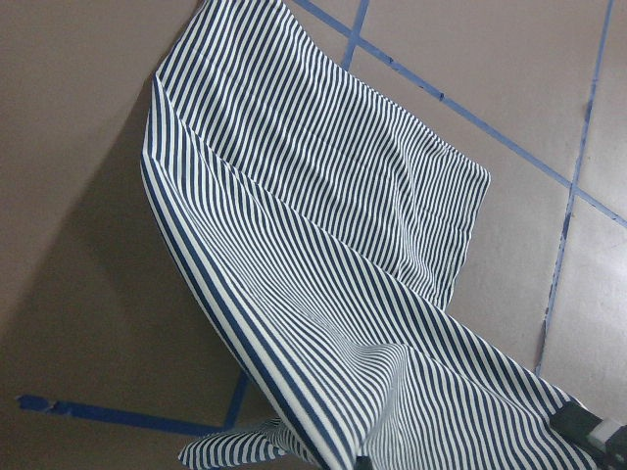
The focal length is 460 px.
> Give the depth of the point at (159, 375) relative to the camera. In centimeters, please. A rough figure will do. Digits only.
35
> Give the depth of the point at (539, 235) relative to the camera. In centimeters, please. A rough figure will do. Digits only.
59
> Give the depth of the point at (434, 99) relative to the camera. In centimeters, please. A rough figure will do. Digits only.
51
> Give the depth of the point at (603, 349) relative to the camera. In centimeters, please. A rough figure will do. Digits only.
65
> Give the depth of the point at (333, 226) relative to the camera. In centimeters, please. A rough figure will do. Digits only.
42
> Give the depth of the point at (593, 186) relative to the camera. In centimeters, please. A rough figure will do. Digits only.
65
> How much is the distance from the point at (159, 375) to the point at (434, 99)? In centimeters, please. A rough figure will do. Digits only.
40
